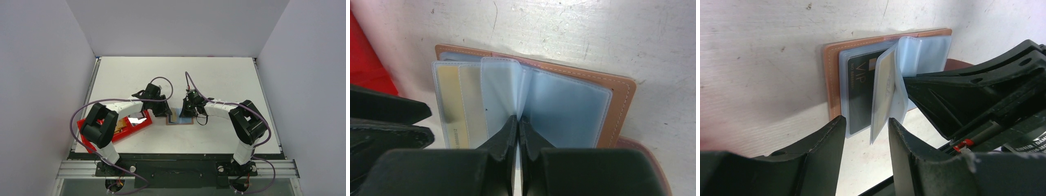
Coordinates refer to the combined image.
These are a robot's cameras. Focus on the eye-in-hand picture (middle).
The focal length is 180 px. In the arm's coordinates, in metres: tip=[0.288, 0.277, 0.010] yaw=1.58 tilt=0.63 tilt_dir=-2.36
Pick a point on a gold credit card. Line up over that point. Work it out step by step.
Gold credit card: at (452, 98)
Spot straight below the gripper: (520, 116)
Offset right in the picture: about -0.045 m
Offset up in the picture: about 0.020 m
Picture right, in the arm's axes = (cos(yaw), sin(yaw)) = (cos(1.58), sin(1.58)) = (-0.009, 1.000)
Picture up, in the arm's axes = (-sin(yaw), cos(yaw)) = (-1.000, -0.009)
Move = offset right * picture right + offset up * picture up = -0.045 * (-0.009, 1.000) + 0.020 * (-1.000, -0.009) = (-0.020, -0.045) m
Goal = tip + move = (0.288, 0.277) + (-0.020, -0.045) = (0.268, 0.232) m
Distance to move = sqrt((-0.020)^2 + (-0.045)^2) = 0.049 m
Lined up already (within 0.02 m)? 0.049 >= 0.02, so no
